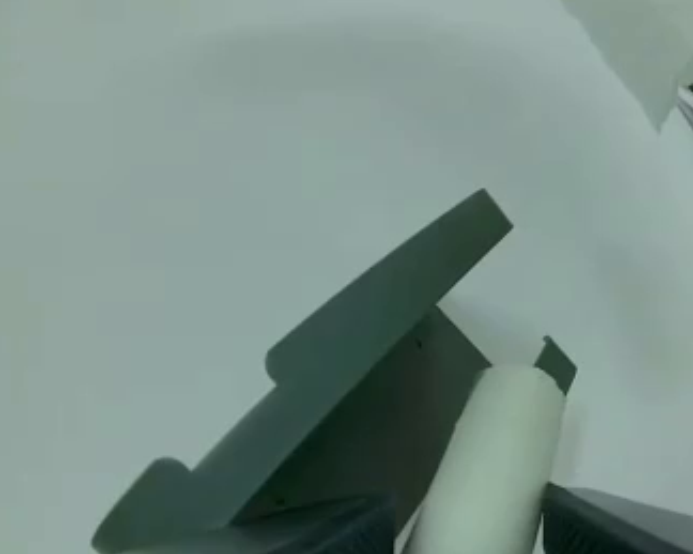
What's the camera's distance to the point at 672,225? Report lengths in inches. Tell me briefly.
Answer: From the lens, the point at 672,225 is about 14.1in away.
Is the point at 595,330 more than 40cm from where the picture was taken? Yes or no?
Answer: No
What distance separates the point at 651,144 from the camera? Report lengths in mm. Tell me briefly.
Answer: The z-distance from the camera to the point at 651,144 is 477mm.
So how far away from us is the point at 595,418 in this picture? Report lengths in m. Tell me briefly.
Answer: Along the camera's viewing axis, the point at 595,418 is 0.172m out.
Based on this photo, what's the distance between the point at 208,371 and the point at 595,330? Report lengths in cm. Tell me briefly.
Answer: The point at 208,371 and the point at 595,330 are 27.5cm apart.
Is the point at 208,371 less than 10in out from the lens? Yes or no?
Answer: Yes
